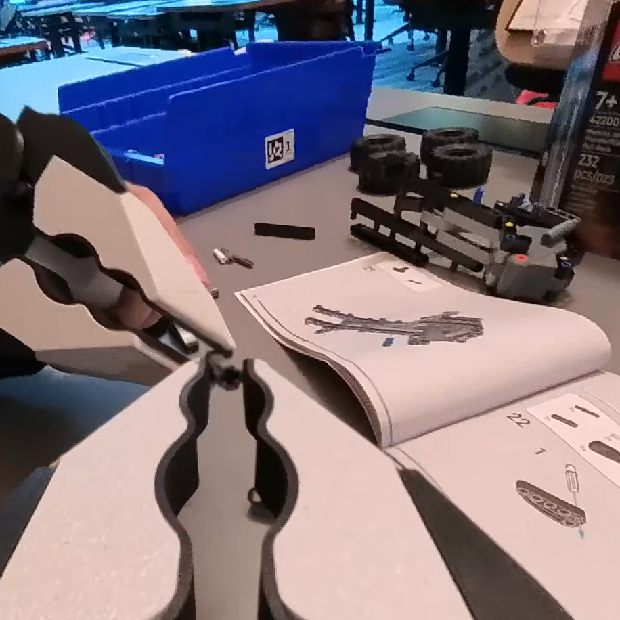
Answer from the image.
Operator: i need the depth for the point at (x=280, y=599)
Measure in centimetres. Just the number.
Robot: 6.6
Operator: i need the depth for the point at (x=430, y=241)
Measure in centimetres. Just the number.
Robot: 41.5
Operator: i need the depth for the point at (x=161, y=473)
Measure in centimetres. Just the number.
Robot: 8.7
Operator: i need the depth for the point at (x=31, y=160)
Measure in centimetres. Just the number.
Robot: 20.2
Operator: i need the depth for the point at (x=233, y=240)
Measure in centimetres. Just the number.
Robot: 47.7
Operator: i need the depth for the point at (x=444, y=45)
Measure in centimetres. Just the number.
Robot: 544.6
